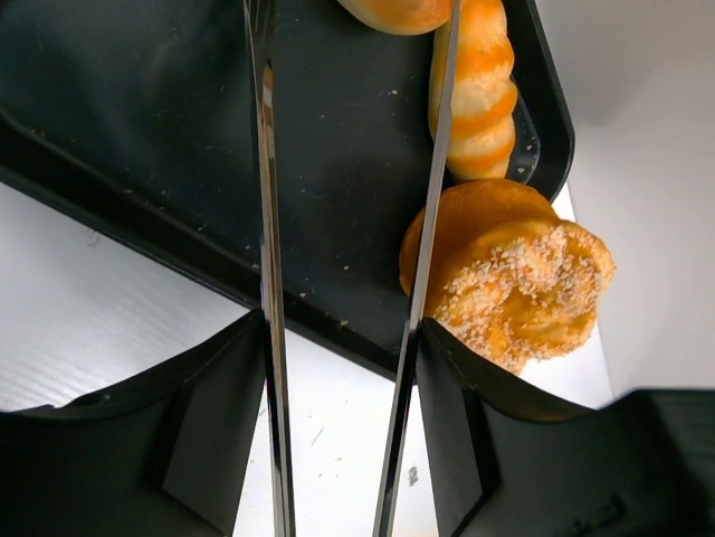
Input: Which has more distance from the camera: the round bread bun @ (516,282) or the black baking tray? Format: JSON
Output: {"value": "round bread bun"}
